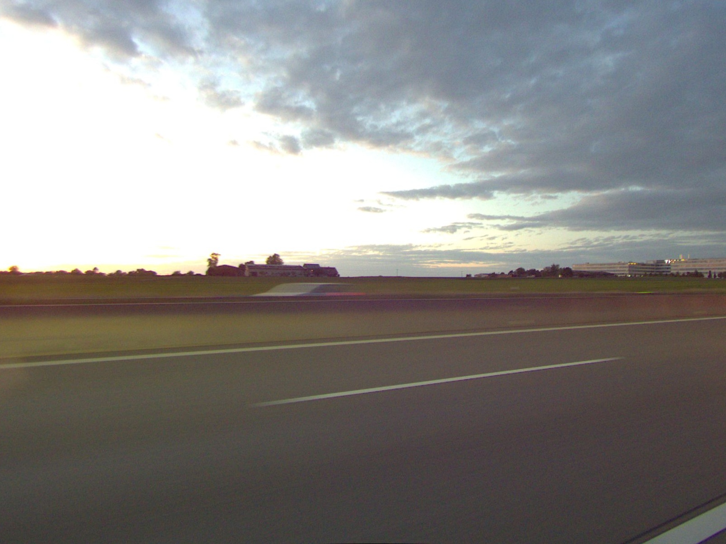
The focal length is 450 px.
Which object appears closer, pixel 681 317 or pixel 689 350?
pixel 689 350

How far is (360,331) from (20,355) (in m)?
6.29

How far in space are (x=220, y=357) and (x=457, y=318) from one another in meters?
6.54

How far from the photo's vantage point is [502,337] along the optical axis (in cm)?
1052

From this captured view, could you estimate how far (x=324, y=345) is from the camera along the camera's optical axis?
9.20 meters

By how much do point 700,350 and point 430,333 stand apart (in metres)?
5.76

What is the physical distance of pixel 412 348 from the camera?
8832 millimetres

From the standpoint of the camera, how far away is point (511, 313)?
13.0m

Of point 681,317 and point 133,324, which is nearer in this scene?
point 133,324

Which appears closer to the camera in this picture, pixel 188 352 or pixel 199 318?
pixel 188 352

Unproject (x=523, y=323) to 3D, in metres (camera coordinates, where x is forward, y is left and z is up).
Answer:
(13.09, -4.79, -1.48)

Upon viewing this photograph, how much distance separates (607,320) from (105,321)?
14605 mm

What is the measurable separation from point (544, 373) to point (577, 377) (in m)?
0.47

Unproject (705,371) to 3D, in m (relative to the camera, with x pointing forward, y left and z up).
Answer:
(7.00, -5.54, -1.55)

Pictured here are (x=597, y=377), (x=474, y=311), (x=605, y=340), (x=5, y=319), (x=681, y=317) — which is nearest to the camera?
(x=597, y=377)

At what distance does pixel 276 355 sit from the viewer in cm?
799

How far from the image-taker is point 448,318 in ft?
39.0

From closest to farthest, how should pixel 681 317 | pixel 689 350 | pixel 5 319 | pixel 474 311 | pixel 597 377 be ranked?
pixel 597 377 → pixel 5 319 → pixel 689 350 → pixel 474 311 → pixel 681 317

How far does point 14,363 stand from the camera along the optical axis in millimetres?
7059

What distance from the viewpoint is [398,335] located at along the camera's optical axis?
1079 centimetres

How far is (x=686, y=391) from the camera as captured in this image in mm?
5813

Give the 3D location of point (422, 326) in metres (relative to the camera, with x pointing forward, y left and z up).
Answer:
(11.35, -1.52, -1.33)

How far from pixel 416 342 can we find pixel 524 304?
522 centimetres
